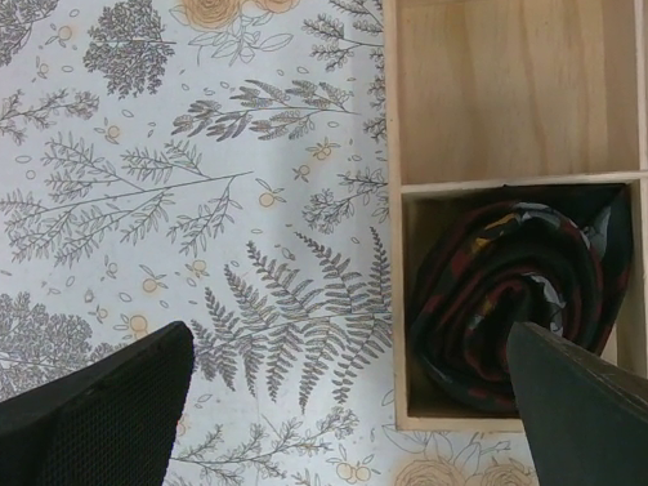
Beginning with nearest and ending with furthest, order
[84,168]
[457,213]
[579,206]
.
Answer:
[579,206], [457,213], [84,168]

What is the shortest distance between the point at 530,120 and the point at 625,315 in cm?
11.1

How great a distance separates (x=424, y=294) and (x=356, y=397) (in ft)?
0.296

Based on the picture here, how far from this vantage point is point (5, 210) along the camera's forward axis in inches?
14.31

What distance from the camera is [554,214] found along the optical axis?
9.04 inches

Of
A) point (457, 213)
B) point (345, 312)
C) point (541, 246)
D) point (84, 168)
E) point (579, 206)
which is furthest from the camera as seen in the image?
point (84, 168)

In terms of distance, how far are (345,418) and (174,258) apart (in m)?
0.138

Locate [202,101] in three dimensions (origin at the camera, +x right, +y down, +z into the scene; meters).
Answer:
(-0.071, -0.084, 0.339)

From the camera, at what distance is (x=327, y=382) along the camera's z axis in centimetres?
31.3

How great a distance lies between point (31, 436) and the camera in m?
0.078

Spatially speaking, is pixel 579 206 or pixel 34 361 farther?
pixel 34 361

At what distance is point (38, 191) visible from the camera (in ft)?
1.179

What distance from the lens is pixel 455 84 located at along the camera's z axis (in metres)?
0.303

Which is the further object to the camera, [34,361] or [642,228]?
[34,361]

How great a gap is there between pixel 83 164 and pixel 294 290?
156mm

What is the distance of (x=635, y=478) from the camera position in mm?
80

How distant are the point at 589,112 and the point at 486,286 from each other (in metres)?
0.124

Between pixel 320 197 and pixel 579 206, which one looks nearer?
pixel 579 206

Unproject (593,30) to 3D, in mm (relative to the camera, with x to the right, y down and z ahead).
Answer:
(142, -112, 289)

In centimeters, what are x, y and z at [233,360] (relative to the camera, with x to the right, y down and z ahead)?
(-5.2, 6.9, 32.6)

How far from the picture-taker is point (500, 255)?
0.230 meters

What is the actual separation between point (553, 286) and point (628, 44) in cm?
12.3

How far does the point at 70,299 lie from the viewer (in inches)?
13.80
